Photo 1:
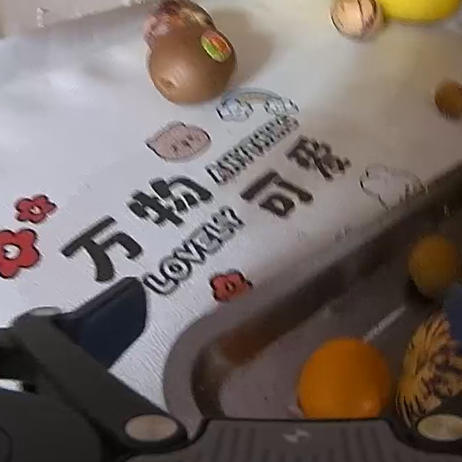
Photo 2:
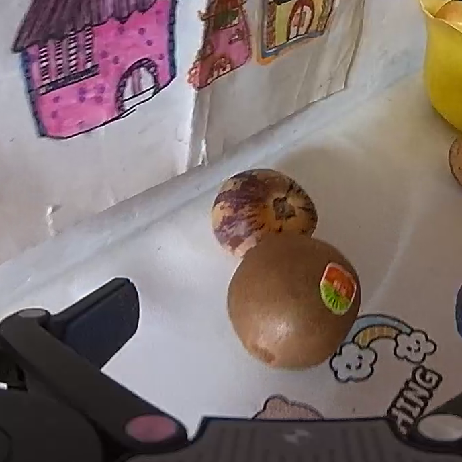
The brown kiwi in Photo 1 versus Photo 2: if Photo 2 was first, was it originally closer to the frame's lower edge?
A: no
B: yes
B: yes
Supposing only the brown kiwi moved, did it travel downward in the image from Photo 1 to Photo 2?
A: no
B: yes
B: yes
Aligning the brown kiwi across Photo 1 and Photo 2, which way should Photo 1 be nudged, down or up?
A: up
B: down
B: down
